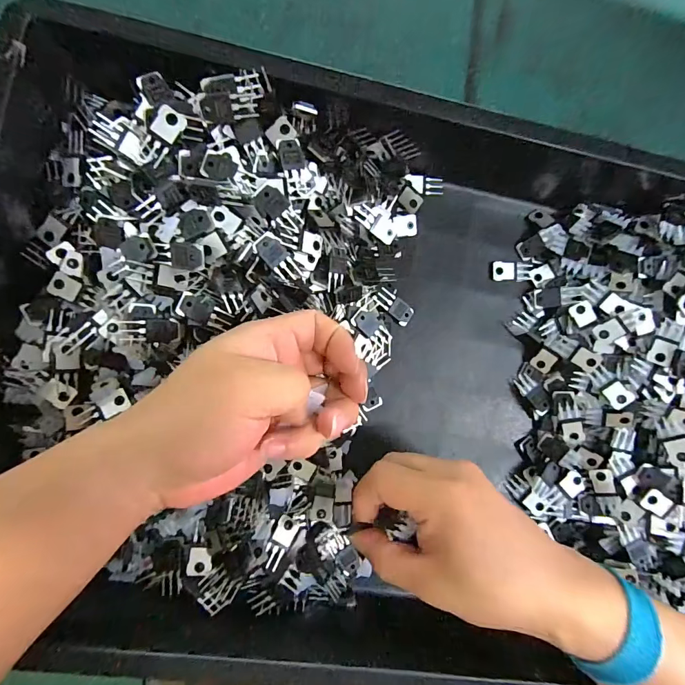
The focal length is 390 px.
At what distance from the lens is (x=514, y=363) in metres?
0.322

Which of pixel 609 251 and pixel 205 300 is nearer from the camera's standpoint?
pixel 205 300

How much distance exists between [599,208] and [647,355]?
0.125 m

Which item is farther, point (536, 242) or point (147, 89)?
point (536, 242)

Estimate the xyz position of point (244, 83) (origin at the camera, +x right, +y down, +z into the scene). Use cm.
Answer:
(-5.9, -15.6, 24.2)

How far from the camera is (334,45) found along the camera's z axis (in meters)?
0.330

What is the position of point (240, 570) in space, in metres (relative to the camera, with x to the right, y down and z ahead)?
(-0.067, 0.151, 0.257)

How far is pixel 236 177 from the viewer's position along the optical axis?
0.245 meters

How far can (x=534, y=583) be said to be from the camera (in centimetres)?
19.3

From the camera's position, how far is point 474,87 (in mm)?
342

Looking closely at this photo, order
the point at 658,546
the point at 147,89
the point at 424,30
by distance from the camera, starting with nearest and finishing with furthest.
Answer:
the point at 147,89, the point at 658,546, the point at 424,30

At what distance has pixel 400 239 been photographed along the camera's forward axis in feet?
1.033

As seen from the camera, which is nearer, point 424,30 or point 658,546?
point 658,546

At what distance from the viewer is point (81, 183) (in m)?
0.256

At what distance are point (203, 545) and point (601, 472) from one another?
0.969ft

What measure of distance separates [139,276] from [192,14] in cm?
22.9

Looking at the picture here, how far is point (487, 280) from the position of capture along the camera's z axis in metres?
0.321

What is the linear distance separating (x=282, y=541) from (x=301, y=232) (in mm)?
213

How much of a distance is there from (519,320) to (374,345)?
125mm

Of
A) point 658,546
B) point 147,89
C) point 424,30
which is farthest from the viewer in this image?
point 424,30

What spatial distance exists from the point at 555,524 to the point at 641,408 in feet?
0.368

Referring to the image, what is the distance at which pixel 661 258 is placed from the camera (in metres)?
0.285

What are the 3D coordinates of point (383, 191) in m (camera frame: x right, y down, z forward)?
(0.032, -0.115, 0.302)
